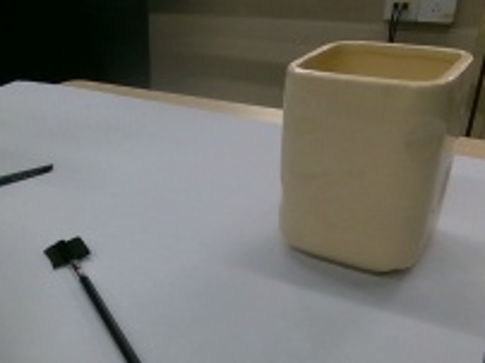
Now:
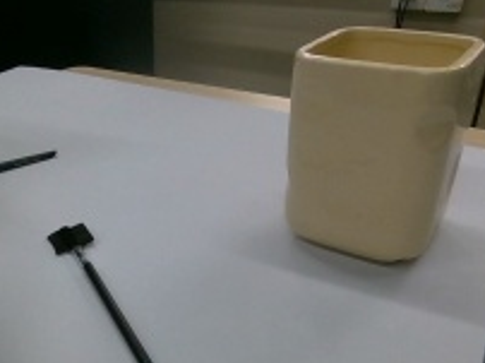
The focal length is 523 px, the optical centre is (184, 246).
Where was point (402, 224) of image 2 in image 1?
[395, 235]
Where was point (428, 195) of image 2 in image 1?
[420, 206]
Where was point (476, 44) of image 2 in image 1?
[464, 57]
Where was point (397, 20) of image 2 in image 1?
[390, 31]
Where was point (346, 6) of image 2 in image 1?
[340, 18]
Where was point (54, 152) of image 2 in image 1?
[50, 166]
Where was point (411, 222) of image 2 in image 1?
[404, 232]
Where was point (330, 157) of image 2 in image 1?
[323, 169]
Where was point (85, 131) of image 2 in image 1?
[81, 144]
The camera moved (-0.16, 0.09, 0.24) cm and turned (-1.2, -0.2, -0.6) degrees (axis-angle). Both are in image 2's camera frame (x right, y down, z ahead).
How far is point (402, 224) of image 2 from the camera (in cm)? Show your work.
Match in image 1: (395, 235)
Lens distortion: small
Corrected for the turn = (395, 235) rotated by (1.2, 0.2, 0.6) degrees = (397, 226)
Disparity in x = 397 − 402 = -5 px, too small to triangulate
Depth ≈ 27.2 cm
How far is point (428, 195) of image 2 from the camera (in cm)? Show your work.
Match in image 1: (420, 206)
Lens distortion: small
Corrected for the turn = (420, 206) rotated by (1.2, 0.2, 0.6) degrees = (423, 197)
Disparity in x = 423 − 428 = -5 px, too small to triangulate
Depth ≈ 26.6 cm
